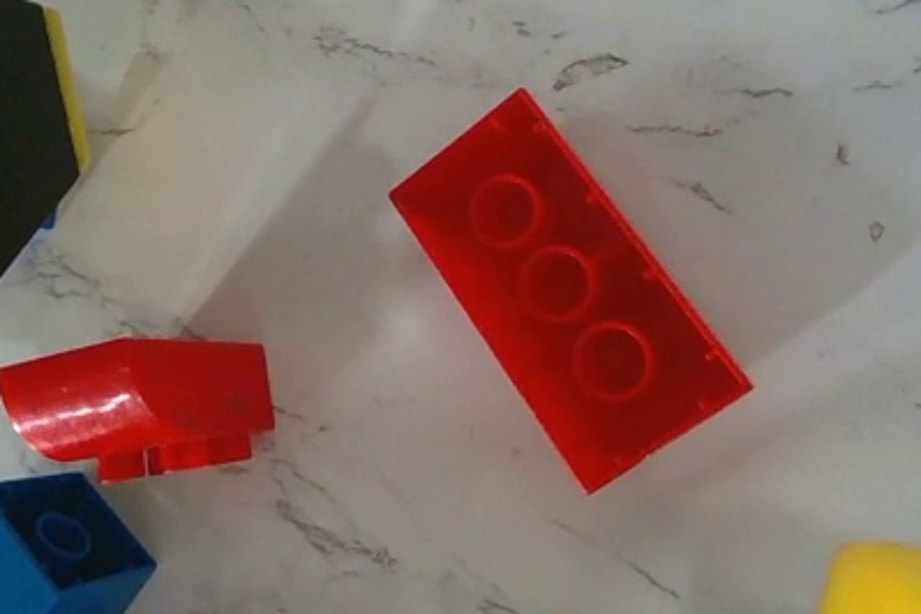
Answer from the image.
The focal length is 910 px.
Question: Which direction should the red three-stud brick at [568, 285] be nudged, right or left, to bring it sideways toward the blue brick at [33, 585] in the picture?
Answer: Left

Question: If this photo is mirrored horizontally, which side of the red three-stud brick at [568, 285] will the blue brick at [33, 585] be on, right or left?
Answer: Right

